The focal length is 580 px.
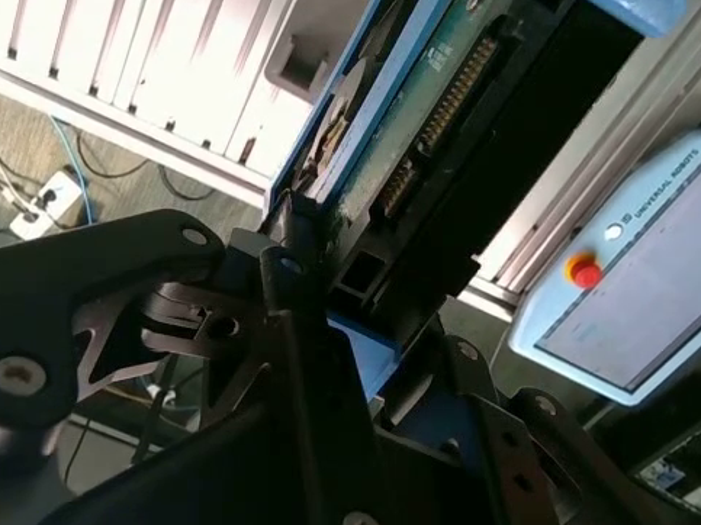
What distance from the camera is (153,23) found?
20.99 inches

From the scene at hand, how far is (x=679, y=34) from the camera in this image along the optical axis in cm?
56.3

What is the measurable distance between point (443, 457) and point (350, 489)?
29 mm

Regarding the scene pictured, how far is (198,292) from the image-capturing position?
104 mm

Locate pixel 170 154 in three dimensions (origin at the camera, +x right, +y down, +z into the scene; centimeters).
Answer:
(-18.7, -11.2, 59.2)

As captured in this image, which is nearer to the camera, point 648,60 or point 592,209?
point 648,60

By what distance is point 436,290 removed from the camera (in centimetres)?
11.6

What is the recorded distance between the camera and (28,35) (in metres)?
0.530

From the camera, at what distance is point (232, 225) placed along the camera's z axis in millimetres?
1557

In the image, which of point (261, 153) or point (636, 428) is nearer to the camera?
point (261, 153)

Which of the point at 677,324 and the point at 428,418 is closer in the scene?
the point at 428,418

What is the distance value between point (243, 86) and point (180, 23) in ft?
0.258

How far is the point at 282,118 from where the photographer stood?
0.582m

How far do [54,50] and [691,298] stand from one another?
2.364 ft

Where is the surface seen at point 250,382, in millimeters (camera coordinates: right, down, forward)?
(-17, 20, 96)

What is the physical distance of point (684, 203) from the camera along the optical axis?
60.9cm

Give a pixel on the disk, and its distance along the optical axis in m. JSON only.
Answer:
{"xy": [424, 106], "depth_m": 0.113}

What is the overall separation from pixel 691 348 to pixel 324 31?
21.96 inches
